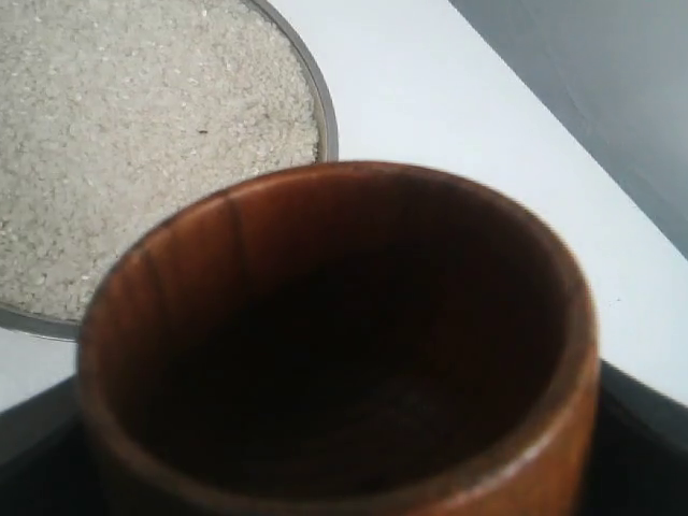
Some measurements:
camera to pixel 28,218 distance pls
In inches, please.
9.6
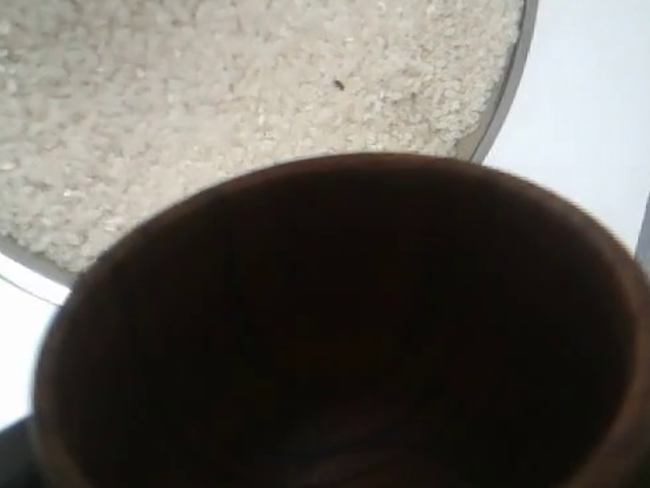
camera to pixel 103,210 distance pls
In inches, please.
7.9
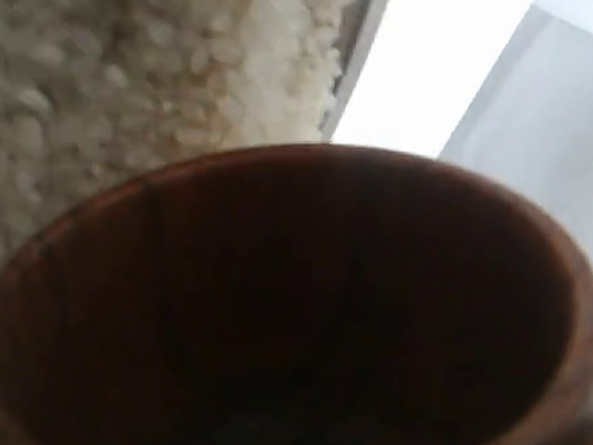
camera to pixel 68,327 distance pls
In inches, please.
3.7
